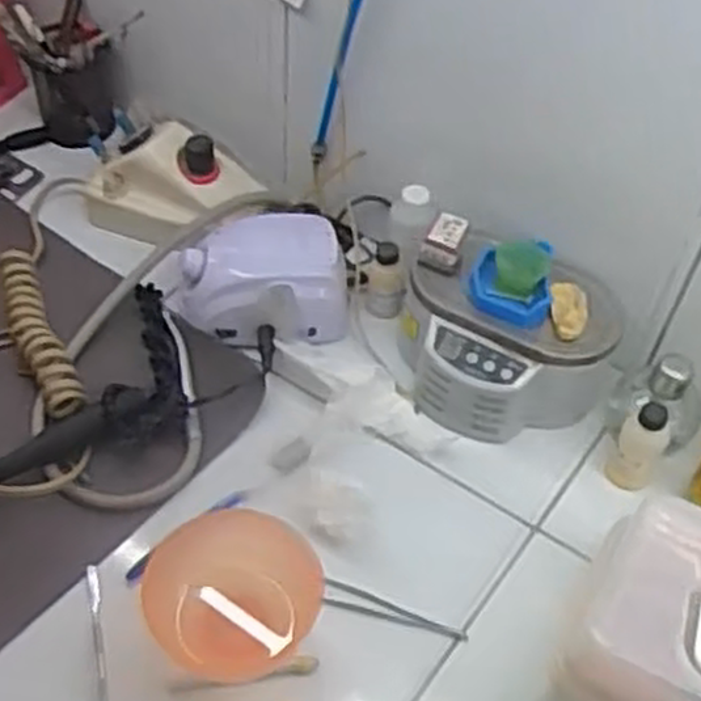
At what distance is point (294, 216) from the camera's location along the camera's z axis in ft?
3.001

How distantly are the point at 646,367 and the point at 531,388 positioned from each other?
0.111 meters

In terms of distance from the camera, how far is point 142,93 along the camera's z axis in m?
1.016

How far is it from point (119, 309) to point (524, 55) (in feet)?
1.355

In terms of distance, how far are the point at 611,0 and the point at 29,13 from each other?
0.569 m

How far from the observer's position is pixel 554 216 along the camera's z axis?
87.0cm

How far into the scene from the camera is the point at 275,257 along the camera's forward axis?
0.902 meters

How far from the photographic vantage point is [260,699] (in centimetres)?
70.4

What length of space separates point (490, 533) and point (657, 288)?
25.2 centimetres

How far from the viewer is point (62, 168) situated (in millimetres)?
1052

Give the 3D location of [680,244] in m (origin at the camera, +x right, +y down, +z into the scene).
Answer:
(0.265, -0.084, 0.833)

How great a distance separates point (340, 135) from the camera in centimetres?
92.7

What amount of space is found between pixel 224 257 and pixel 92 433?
8.05 inches

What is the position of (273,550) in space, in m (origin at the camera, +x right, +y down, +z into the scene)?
(-0.055, 0.144, 0.712)

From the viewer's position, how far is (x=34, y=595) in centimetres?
74.6

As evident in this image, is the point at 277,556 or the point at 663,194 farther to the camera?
the point at 663,194

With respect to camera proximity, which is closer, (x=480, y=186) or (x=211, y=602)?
(x=211, y=602)

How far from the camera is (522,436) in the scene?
86.1cm

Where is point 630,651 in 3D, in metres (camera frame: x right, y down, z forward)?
(0.173, 0.186, 0.622)

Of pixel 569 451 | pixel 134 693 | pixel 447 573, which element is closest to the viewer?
pixel 134 693

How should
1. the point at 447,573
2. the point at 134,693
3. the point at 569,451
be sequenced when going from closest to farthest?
the point at 134,693, the point at 447,573, the point at 569,451

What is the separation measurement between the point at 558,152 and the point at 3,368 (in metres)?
0.505

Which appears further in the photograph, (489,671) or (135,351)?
(135,351)
